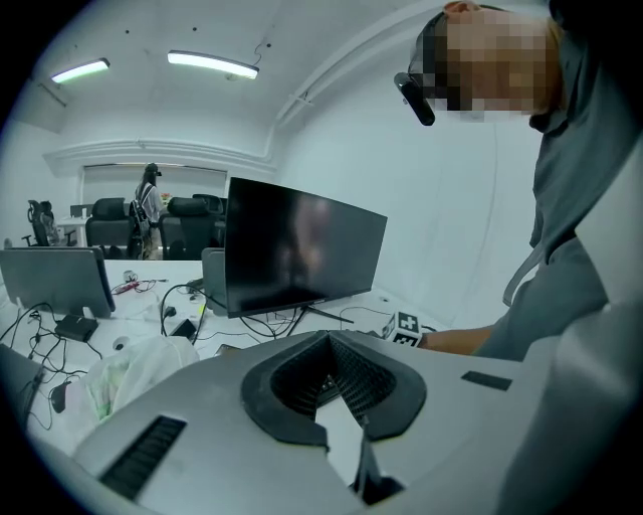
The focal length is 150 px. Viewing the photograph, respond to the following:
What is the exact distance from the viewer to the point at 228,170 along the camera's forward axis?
255.2cm

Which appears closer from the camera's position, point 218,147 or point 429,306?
point 429,306

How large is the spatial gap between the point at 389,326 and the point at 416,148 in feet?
3.856

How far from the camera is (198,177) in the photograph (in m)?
2.320

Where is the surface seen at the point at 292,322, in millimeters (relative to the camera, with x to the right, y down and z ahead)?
(-120, 257, 556)

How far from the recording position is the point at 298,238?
1.417 feet

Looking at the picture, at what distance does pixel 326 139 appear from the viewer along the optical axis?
5.437 feet

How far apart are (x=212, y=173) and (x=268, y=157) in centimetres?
122.3

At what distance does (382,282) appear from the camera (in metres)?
1.086

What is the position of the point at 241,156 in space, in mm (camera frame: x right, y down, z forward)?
(-1551, -1891, 2354)

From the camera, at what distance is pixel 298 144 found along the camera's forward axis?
2233 millimetres

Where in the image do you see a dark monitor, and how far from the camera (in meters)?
(297, 251), 0.442 meters

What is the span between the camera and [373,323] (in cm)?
64.1

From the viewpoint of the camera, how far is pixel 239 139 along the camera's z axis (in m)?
2.172

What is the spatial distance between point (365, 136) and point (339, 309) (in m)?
1.512

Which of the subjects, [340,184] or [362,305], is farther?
[340,184]

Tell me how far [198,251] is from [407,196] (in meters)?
1.901

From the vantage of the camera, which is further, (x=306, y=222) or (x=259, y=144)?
(x=259, y=144)
